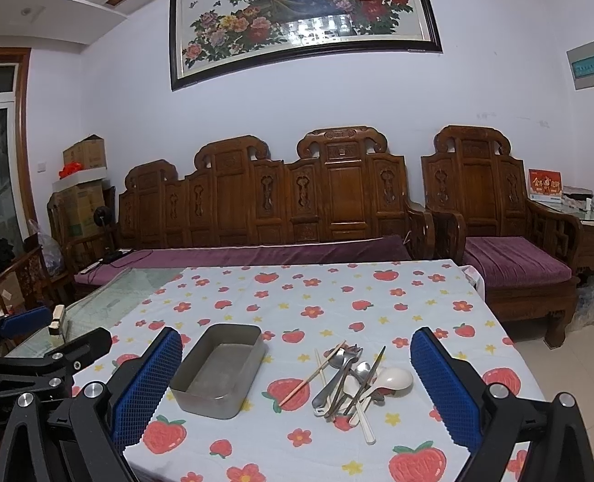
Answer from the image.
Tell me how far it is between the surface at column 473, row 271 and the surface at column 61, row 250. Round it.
Just about 2.5 m.
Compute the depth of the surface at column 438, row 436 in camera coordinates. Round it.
The surface at column 438, row 436 sits about 0.3 m away.
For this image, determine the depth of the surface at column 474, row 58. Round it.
Estimated at 1.2 m.
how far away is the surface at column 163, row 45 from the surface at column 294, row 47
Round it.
Just about 1.1 m.
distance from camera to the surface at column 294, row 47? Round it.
About 1.4 m from the camera.
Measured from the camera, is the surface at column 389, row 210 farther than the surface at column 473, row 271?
Yes
